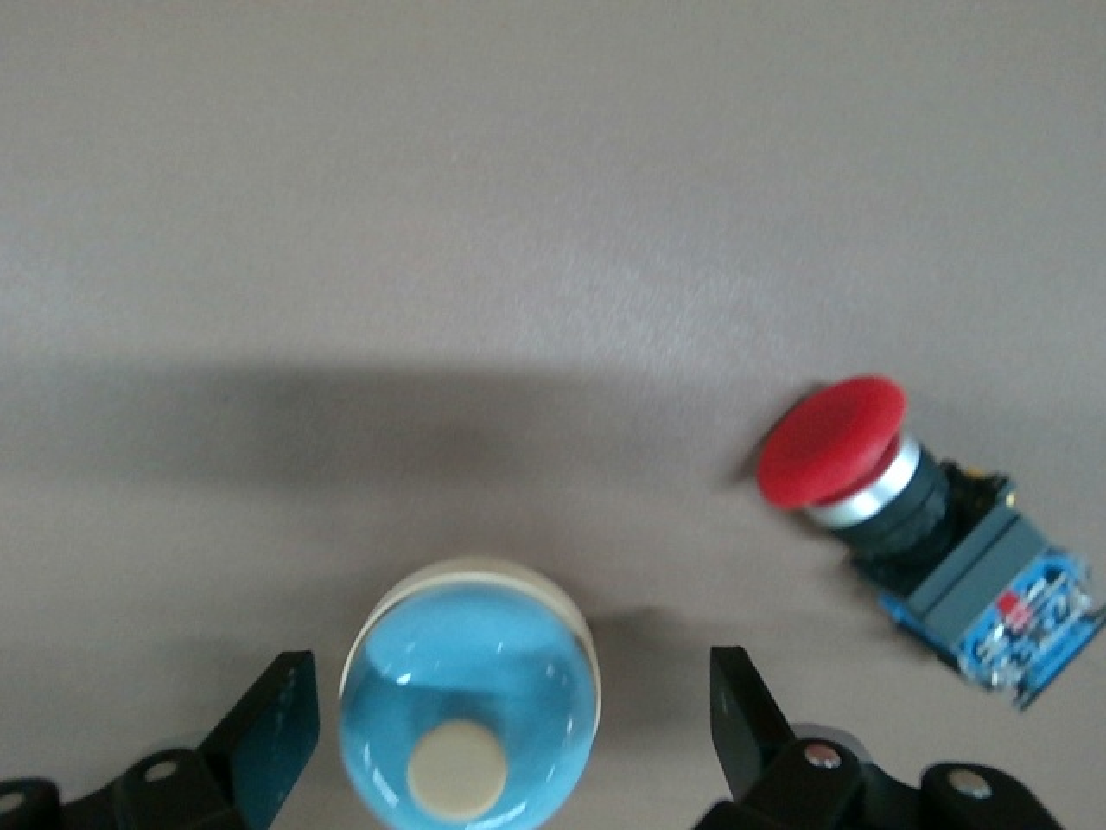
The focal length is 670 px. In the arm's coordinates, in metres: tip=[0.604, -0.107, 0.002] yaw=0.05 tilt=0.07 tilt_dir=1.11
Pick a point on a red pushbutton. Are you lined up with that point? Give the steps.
Red pushbutton: pixel (864, 462)
Going straight down, the gripper lands at: (512, 661)
Error right in the image ≈ 0.073 m
Error up in the image ≈ 0.051 m
Image right, in the arm's axes = (cos(yaw), sin(yaw)) = (cos(0.05), sin(0.05)) = (0.999, 0.050)
Image up, in the arm's axes = (-sin(yaw), cos(yaw)) = (-0.050, 0.999)
Move = error right · image right + error up · image up = 0.073 · (0.999, 0.050) + 0.051 · (-0.050, 0.999) = (0.070, 0.055) m
Target = tip + move = (0.604, -0.107) + (0.070, 0.055) = (0.674, -0.052) m
Length of the move = √(0.070² + 0.055²) = 0.089 m
Lined up (within 0.02 m)? 0.089 ≥ 0.02, so no
